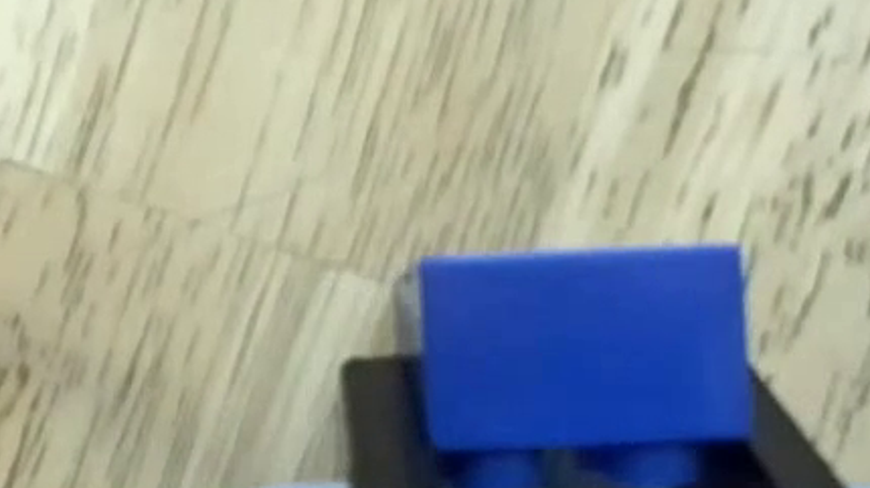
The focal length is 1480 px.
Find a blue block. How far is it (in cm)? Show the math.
Location: (585, 355)
Edges: (422, 380), (747, 361)
Size in pixels = √((747 − 422)² + (380 − 361)²) = 326 px
Actual size ≈ 3.3 cm
Depth = focal length × actual size ÷ size in pixels = 1480 × 3.3 ÷ 326 = 15.0 cm
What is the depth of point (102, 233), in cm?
17.3
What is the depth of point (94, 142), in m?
0.17
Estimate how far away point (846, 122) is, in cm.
17.8
